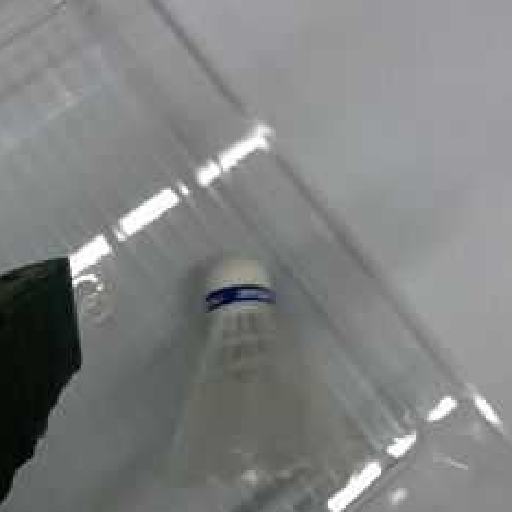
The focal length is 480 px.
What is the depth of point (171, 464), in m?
0.186
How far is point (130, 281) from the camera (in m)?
0.197
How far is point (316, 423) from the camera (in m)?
0.190
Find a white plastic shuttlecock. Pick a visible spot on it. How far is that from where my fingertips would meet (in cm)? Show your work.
Where the fingertips would meet: pixel (307, 292), depth ~ 11.4 cm
White plastic shuttlecock: pixel (265, 427), depth ~ 19.0 cm
Ahead = object depth - fingertip depth = 19.0 - 11.4 = 7.6 cm
Right of the fingertips ~ -1.0 cm
Down from the fingertips ~ 5.9 cm
Distance = sqrt(ahead**2 + right**2 + down**2) = sqrt(7.6**2 + (-1.0)**2 + 5.9**2) = 9.7 cm
